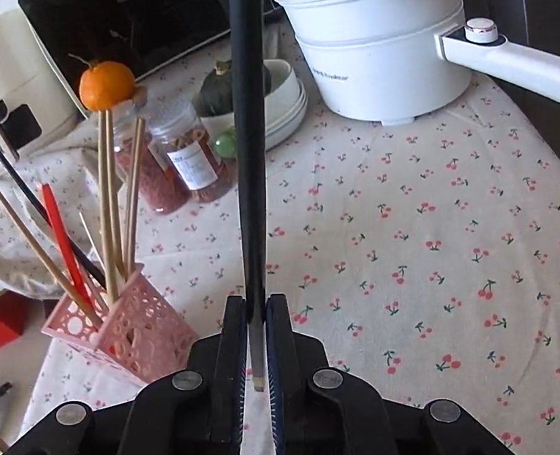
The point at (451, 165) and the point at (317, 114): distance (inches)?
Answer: 8.7 inches.
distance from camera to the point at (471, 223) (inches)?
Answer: 12.0 inches.
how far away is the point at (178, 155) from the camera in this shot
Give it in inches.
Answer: 16.3 inches.
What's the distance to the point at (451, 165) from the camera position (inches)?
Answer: 14.2 inches.
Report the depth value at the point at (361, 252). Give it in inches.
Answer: 13.1 inches.
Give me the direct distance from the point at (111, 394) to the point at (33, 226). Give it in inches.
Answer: 19.1 inches.
